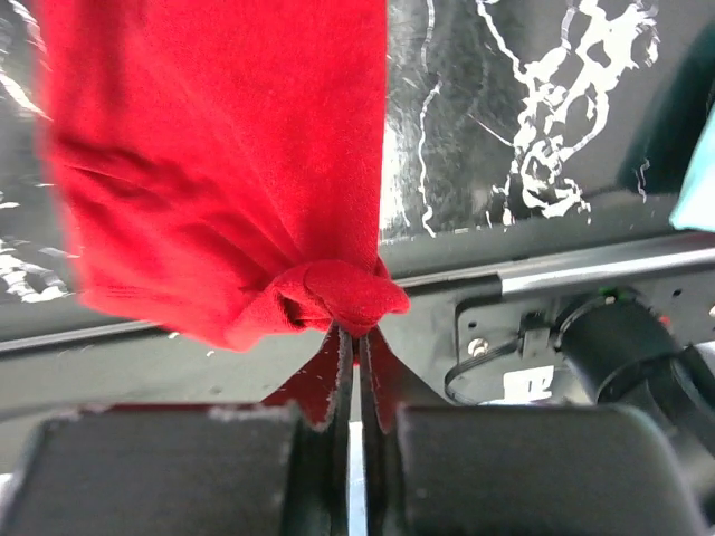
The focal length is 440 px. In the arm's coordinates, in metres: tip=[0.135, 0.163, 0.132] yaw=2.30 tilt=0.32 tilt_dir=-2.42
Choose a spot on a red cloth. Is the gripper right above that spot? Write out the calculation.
Red cloth: at (212, 142)
Going straight down, the gripper lands at: (358, 195)
Gap right in the picture ≈ -0.073 m
Gap up in the picture ≈ 0.037 m
Picture right, in the arm's axes = (cos(yaw), sin(yaw)) = (cos(2.30), sin(2.30)) = (-0.666, 0.746)
Picture up, in the arm's axes = (-sin(yaw), cos(yaw)) = (-0.746, -0.666)
Move = gap right × picture right + gap up × picture up = -0.073 × (-0.666, 0.746) + 0.037 × (-0.746, -0.666) = (0.021, -0.079) m
New position = tip + move = (0.135, 0.163) + (0.021, -0.079) = (0.156, 0.084) m
Length of the move = √(0.021² + (-0.079)²) = 0.082 m
Lined up (within 0.02 m)? 0.082 ≥ 0.02, so no
